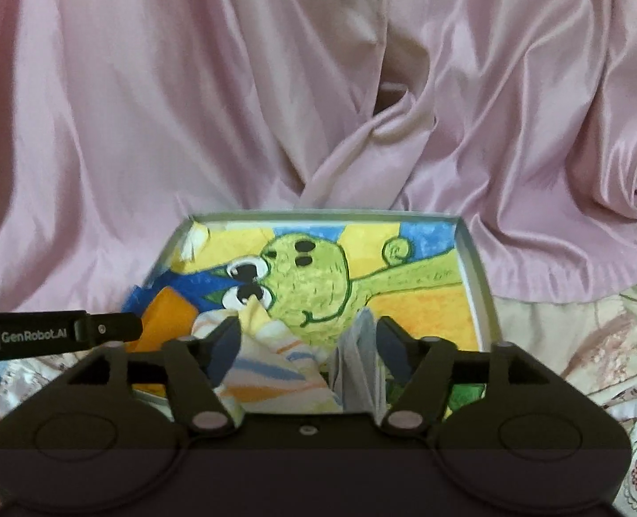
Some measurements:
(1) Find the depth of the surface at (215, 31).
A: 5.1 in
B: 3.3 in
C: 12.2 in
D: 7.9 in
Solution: C
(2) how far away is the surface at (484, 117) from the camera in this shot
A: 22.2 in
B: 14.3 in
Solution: B
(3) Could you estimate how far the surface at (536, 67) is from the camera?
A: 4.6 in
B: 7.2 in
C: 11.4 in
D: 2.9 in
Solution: C
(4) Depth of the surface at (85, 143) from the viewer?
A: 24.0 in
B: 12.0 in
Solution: B
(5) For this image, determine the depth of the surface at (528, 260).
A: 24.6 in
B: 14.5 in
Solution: B
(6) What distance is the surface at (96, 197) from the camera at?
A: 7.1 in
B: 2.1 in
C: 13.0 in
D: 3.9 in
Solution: C
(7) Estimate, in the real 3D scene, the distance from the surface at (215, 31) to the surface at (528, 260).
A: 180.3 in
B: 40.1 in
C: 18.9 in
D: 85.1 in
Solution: C
